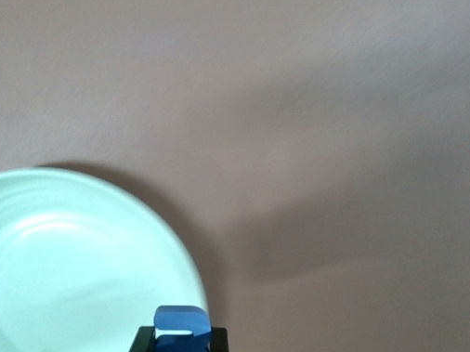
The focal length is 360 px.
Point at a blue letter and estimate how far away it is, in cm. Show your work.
Position in the image: (180, 344)
Endpoints: (154, 348), (209, 348)
Size in the image = 209 − 154 = 55 px
True size ≈ 2.2 cm
Distance from the camera = focal length × true size ÷ size in the image = 360 × 2.2 ÷ 55 = 14.4 cm
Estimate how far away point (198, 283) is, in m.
0.228
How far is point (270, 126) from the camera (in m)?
0.227
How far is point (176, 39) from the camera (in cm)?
21.6
